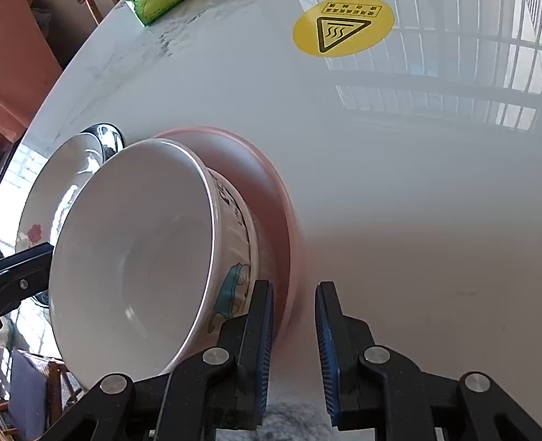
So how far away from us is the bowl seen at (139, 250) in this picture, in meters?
0.17
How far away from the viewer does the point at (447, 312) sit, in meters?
0.15
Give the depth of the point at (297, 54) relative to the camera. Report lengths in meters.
0.27
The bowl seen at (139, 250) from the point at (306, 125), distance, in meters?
0.14
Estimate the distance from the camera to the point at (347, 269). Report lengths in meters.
0.18
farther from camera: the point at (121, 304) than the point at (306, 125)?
No.
